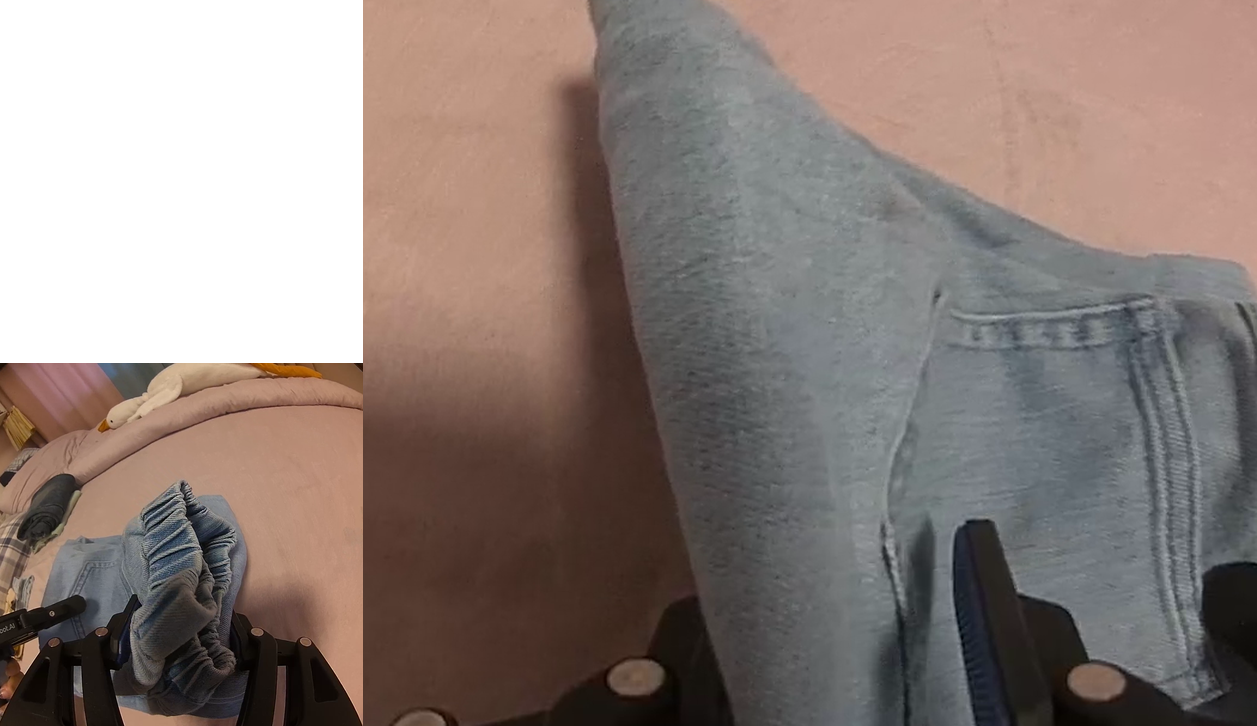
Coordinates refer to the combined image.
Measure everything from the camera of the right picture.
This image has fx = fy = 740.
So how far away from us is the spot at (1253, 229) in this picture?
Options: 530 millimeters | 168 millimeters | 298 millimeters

298 millimeters

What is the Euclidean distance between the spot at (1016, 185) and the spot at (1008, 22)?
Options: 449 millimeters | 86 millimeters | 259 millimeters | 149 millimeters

86 millimeters

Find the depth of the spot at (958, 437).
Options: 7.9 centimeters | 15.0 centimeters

15.0 centimeters

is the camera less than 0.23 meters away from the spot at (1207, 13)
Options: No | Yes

No

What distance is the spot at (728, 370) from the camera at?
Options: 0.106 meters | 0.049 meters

0.106 meters

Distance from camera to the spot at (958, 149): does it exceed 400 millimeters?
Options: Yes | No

No

